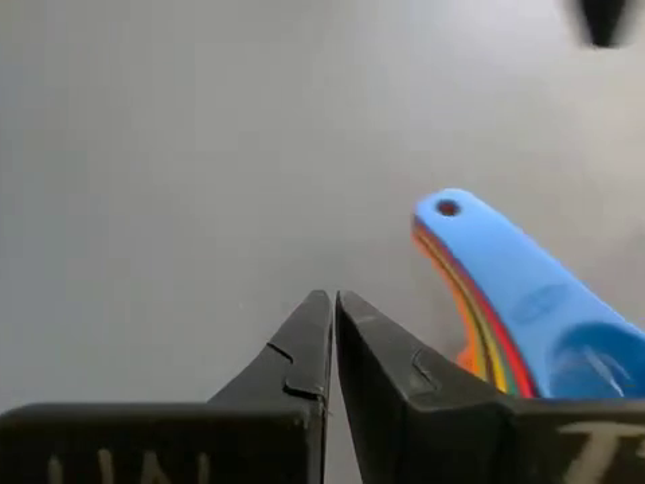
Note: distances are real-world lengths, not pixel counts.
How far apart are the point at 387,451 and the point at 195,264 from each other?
0.172 metres

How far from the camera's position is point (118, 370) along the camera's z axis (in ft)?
0.649

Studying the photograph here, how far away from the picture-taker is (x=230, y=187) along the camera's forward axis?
0.780ft

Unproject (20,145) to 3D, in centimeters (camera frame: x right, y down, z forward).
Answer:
(-16.7, -5.3, 23.2)

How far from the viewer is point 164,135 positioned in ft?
0.804

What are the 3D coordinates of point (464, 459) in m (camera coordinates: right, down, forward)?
(0.013, 0.021, 0.042)

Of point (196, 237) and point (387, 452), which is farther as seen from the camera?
point (196, 237)

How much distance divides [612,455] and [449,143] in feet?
0.815

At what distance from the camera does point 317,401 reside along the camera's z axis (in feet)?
0.200

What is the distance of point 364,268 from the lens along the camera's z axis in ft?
0.757

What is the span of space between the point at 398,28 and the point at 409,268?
172 millimetres

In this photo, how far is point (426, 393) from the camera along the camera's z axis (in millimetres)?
61

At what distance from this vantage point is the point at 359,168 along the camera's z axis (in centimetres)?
25.2

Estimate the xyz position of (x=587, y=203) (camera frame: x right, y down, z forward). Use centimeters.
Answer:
(15.6, -2.3, 26.3)

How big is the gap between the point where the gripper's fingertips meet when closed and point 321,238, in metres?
0.126

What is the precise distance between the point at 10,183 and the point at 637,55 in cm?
41.2

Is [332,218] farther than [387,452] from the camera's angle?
Yes

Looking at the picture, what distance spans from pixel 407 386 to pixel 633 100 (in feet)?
1.079

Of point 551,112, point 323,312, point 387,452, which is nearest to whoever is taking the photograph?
point 387,452

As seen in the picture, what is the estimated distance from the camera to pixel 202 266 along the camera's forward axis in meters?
0.220

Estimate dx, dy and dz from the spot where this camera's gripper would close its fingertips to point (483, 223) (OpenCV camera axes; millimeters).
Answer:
(61, -26, 74)

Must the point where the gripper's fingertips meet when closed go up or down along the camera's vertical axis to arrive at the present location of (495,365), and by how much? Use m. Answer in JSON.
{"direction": "down", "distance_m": 0.027}

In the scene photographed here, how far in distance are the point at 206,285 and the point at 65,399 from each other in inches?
3.17

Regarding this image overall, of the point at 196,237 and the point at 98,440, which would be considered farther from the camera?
the point at 196,237

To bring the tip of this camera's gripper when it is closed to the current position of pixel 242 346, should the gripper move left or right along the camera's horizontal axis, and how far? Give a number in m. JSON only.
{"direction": "left", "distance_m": 0.044}

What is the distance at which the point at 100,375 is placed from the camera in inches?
7.72

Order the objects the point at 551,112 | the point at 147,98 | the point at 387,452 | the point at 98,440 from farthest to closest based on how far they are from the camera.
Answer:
the point at 551,112, the point at 147,98, the point at 387,452, the point at 98,440
